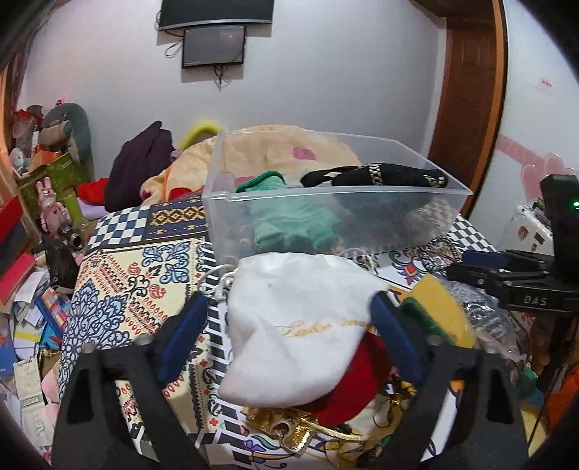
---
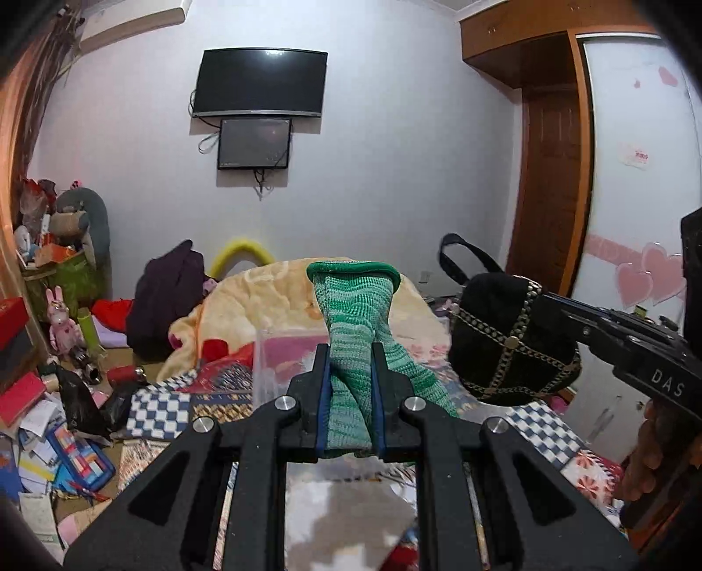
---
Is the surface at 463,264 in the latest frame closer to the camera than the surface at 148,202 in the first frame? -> No
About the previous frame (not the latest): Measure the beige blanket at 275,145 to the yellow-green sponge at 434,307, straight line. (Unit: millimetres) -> 246
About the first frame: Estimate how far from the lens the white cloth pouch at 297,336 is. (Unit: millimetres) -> 91
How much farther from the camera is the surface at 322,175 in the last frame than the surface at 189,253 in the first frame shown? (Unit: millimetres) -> 1300
